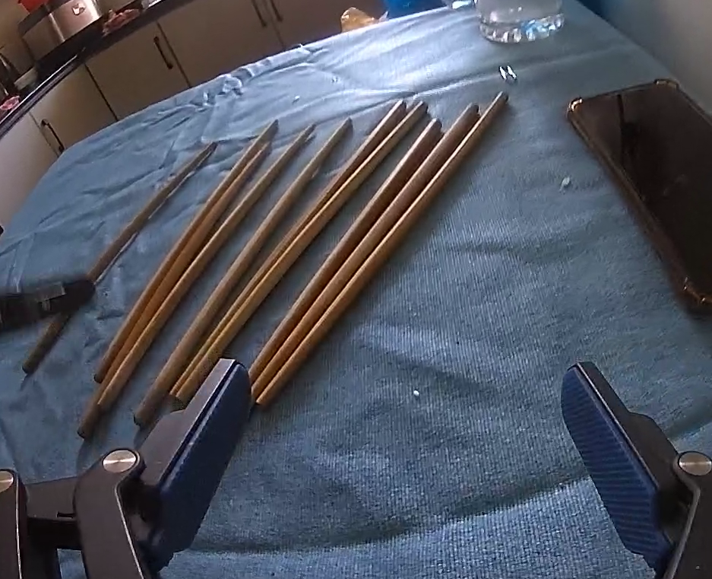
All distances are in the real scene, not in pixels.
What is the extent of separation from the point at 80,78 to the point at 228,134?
142.4 cm

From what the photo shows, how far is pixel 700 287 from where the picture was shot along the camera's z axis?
145 mm

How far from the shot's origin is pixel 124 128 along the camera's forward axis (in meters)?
0.524

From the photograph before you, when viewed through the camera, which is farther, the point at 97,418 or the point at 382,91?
the point at 382,91

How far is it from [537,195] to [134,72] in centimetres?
162.8

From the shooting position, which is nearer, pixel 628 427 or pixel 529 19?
pixel 628 427

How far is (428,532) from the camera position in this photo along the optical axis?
138mm

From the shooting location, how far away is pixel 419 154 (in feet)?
0.879

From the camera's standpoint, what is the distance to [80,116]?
1.334 meters

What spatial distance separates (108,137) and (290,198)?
0.408 m

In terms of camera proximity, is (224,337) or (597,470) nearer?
(597,470)

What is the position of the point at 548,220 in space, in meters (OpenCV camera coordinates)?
(0.090, -0.032, 0.205)

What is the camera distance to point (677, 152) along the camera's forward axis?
18.8cm

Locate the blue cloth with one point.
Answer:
(489, 475)

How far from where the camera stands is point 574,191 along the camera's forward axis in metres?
0.211

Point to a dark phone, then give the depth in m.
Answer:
(698,190), 0.170 m

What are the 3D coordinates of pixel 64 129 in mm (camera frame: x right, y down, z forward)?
(-981, -489, 1262)

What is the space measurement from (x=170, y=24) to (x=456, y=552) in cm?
161.0

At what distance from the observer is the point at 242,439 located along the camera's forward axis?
185 mm
